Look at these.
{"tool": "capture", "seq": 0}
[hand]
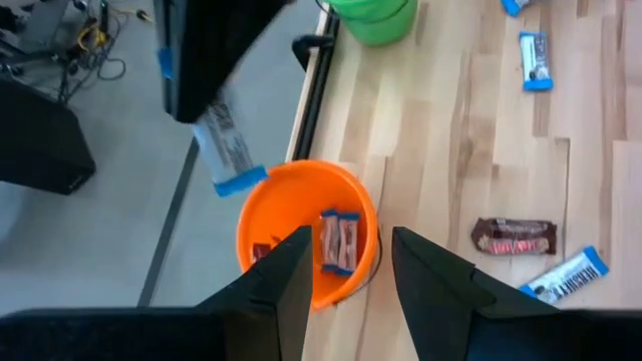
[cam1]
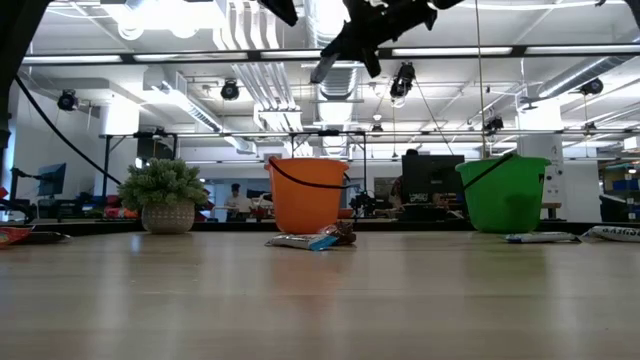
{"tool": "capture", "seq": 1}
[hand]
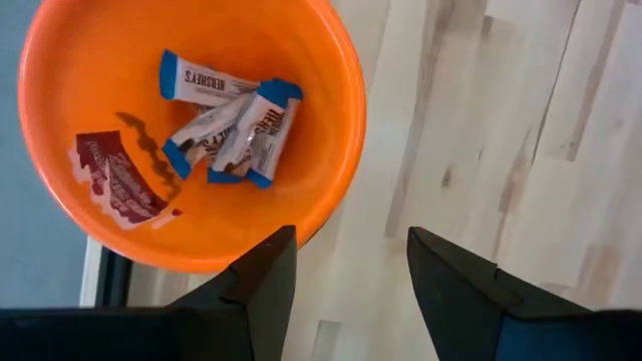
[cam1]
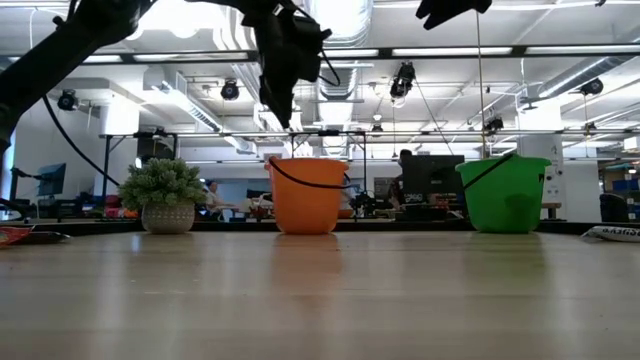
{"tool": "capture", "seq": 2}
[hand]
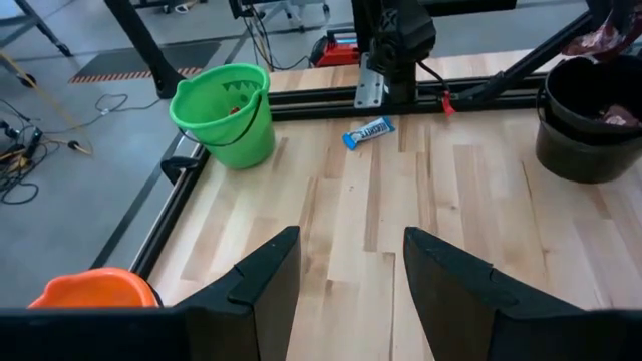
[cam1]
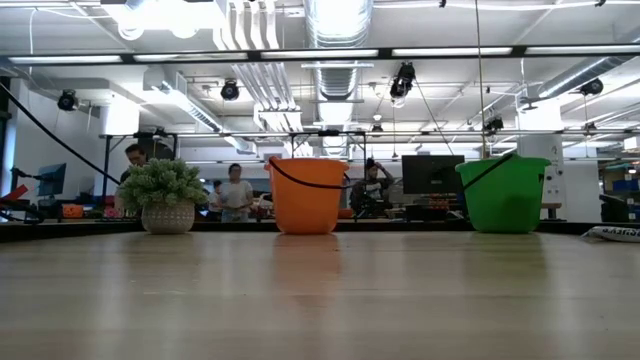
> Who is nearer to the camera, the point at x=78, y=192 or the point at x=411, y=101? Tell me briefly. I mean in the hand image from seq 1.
The point at x=78, y=192.
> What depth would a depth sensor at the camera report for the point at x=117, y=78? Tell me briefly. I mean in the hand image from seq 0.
The camera is 216.1 cm from the point at x=117, y=78.
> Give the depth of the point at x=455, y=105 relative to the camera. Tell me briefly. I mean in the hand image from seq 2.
I'd say 56.9 cm.
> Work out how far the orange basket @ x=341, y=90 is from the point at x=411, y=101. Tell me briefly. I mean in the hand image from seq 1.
Just about 15.1 cm.
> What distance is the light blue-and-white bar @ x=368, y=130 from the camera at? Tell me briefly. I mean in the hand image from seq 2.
The depth is 56.9 cm.
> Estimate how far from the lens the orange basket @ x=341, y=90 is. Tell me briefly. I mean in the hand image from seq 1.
17.1 cm from the camera.
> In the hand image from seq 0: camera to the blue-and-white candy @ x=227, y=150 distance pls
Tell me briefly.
18.6 cm, roughly.
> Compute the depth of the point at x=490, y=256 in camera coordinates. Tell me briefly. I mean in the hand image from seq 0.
Roughly 40.8 cm from the viewpoint.
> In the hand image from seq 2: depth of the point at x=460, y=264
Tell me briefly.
Estimated at 7.7 cm.
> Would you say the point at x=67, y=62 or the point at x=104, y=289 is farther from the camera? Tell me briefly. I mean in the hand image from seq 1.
The point at x=104, y=289 is the more distant one.
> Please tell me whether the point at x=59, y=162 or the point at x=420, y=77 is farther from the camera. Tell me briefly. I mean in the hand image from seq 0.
Looks like the point at x=59, y=162.
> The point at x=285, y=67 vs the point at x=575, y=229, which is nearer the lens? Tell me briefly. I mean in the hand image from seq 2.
The point at x=575, y=229 is closer.
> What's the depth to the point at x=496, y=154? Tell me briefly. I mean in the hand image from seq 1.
About 31.5 cm from the camera.
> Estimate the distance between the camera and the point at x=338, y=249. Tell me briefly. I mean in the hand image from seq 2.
I'd estimate 45.0 cm.
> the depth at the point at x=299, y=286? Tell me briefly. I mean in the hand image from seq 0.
Estimated at 7.6 cm.
